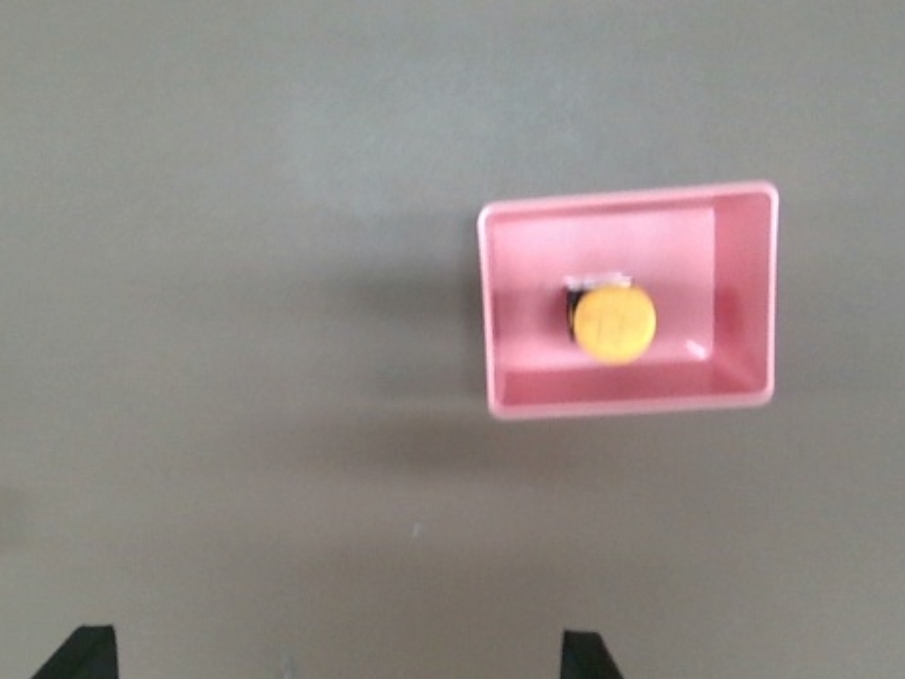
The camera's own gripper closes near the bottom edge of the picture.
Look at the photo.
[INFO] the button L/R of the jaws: Right.
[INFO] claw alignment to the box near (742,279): Right 7.9 inches / up 3.3 inches.
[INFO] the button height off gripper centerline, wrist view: Up 2.4 inches.
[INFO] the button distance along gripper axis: 8.2 inches.
